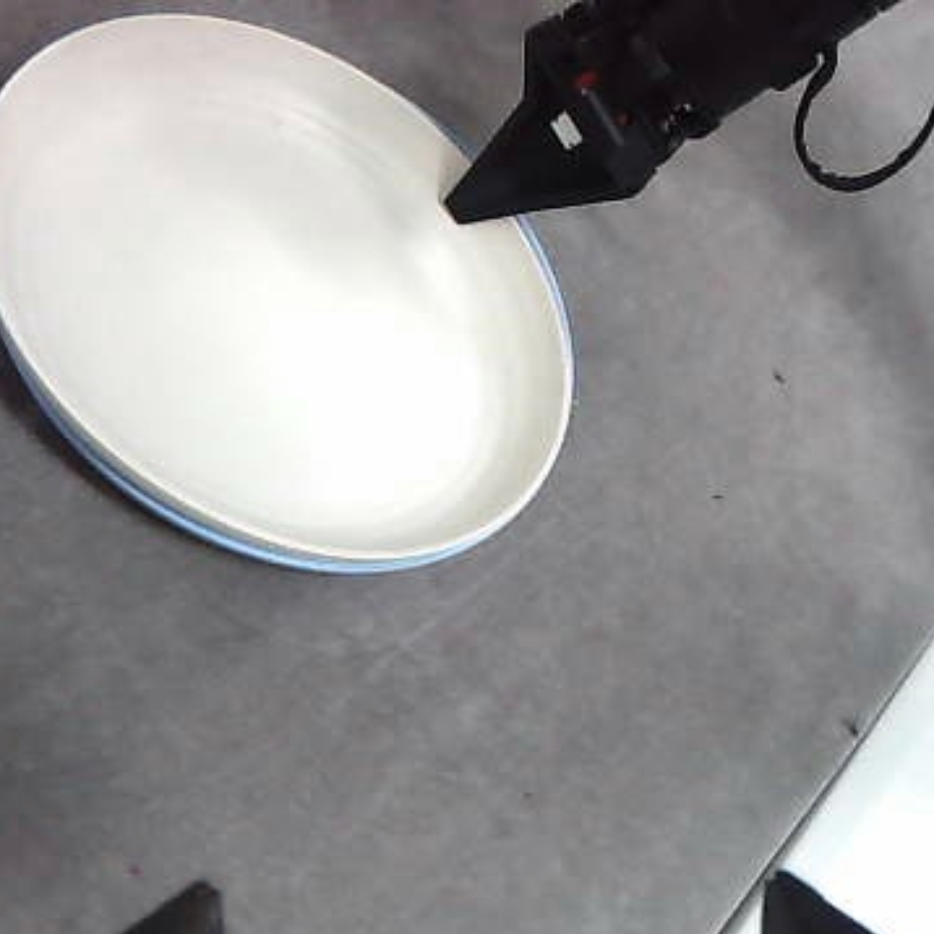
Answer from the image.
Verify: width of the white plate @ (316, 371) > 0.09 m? Yep.
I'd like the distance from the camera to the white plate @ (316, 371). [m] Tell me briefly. About 0.412 m from the camera.
